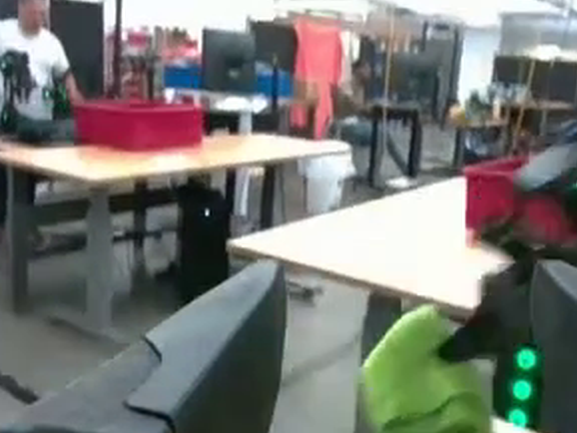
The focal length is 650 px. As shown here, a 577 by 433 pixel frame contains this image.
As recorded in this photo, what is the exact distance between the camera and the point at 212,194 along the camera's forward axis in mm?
3650

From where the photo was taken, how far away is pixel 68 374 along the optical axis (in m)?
2.84

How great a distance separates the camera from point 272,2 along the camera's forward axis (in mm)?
5524

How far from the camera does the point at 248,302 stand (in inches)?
3.43

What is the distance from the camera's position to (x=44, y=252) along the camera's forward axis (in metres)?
3.59

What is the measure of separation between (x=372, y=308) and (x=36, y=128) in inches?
87.17

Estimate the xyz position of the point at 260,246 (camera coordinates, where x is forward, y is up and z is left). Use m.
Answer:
(1.881, -0.083, 0.072)

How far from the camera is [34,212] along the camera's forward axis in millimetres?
3439

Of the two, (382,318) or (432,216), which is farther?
(432,216)

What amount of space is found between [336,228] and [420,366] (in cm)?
159.9

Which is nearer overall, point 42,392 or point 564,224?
point 564,224

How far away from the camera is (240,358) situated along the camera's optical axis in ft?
0.26

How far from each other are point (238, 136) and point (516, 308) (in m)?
3.94

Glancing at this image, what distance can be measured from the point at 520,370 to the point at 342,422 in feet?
2.46

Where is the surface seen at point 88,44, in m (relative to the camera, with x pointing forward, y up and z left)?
(4.436, 1.158, 1.322)

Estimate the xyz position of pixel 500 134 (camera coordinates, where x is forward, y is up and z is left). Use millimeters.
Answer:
(5240, 686, -1783)

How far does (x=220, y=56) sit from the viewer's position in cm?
467.8

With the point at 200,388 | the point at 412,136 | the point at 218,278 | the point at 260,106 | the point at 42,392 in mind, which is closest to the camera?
the point at 200,388

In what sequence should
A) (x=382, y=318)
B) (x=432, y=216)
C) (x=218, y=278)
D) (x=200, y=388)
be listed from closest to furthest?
(x=200, y=388) < (x=382, y=318) < (x=432, y=216) < (x=218, y=278)

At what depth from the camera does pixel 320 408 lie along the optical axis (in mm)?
2723

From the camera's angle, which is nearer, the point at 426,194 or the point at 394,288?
the point at 394,288

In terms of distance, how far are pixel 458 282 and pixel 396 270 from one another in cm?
17.0

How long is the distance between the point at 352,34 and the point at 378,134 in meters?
0.90
